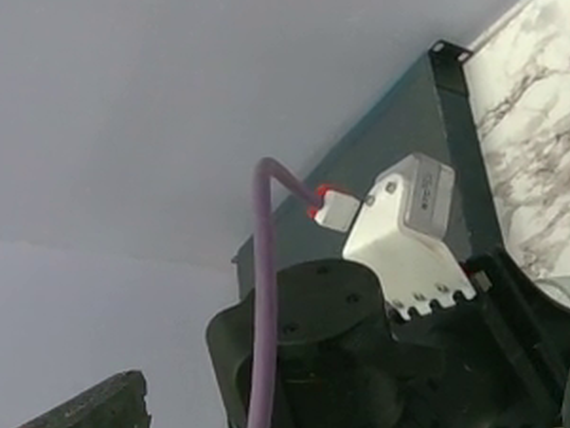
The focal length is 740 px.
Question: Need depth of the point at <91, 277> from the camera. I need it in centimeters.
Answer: 105.2

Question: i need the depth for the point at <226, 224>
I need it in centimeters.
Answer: 102.6

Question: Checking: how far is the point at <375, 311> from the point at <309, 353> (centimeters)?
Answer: 3.0

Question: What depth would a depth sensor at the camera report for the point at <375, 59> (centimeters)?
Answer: 75.5

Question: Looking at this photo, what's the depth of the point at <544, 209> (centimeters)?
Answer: 60.8

